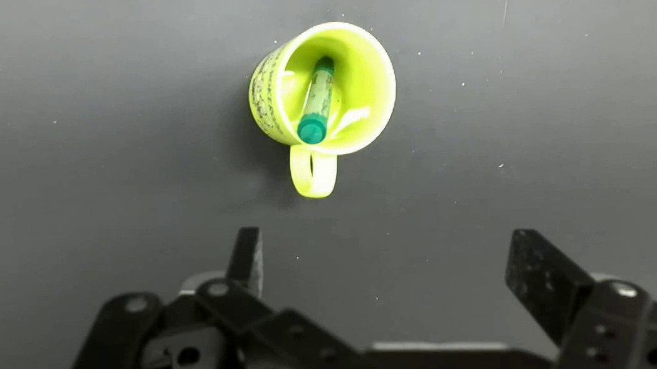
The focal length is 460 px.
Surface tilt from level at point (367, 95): 90°
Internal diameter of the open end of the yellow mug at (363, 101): 80 mm
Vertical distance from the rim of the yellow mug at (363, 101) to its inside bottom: 92 mm
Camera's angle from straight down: 23°
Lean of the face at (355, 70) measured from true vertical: 2°
